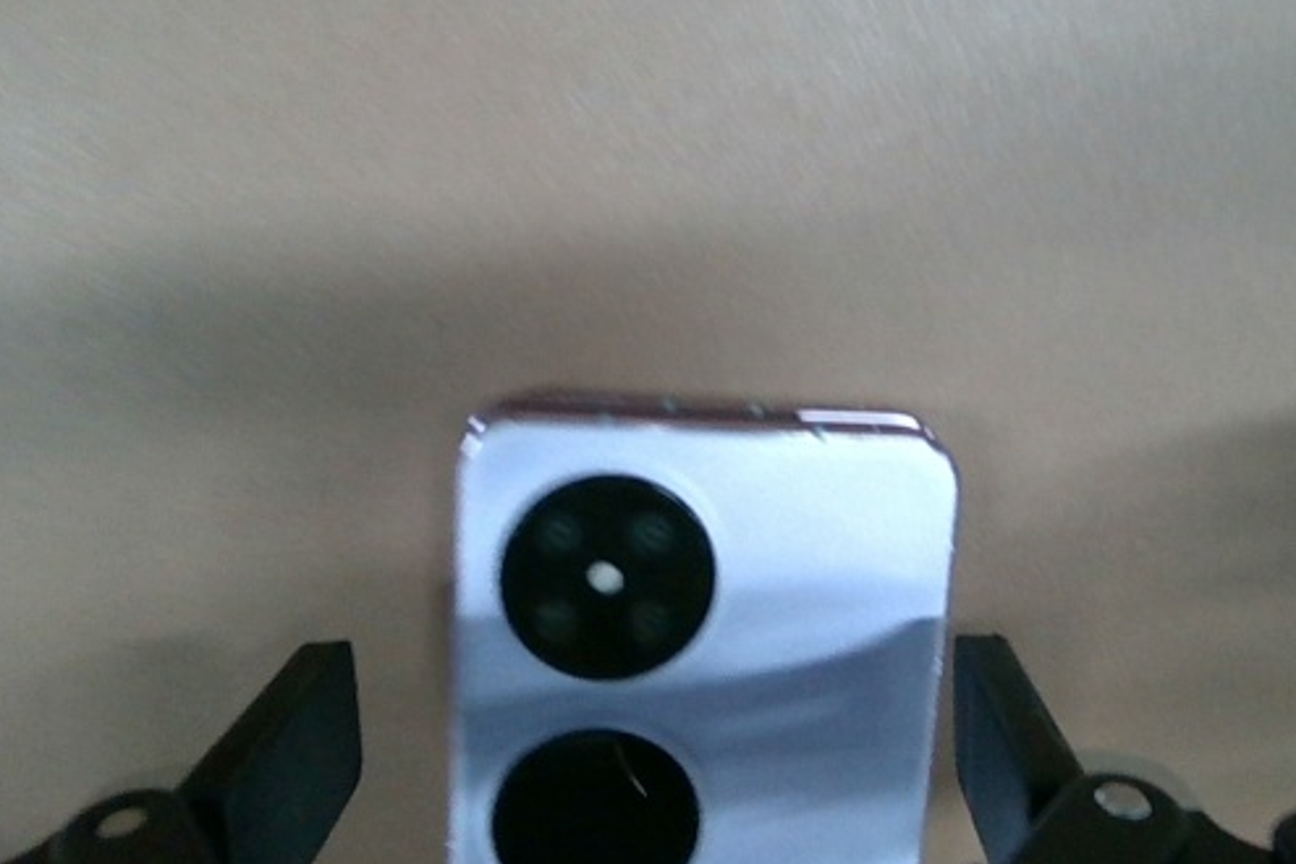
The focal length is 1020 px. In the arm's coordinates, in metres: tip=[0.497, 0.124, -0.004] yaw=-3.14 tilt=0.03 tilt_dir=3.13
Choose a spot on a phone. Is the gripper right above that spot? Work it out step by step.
Phone: pixel (702, 587)
Where the gripper would land: (657, 658)
Offset right in the image ≈ 0.007 m
Offset up in the image ≈ 0.019 m
Image right, in the arm's axes = (cos(yaw), sin(yaw)) = (cos(-3.14), sin(-3.14)) = (-1.000, -0.002)
Image up, in the arm's axes = (-sin(yaw), cos(yaw)) = (0.002, -1.000)
Move = offset right × image right + offset up × image up = 0.007 × (-1.000, -0.002) + 0.019 × (0.002, -1.000) = (-0.007, -0.019) m
Goal = tip + move = (0.497, 0.124) + (-0.007, -0.019) = (0.490, 0.105) m
Length of the move = √((-0.007)² + (-0.019)²) = 0.02025 m
Lined up (within 0.02 m)? 0.02025 ≥ 0.02, so no
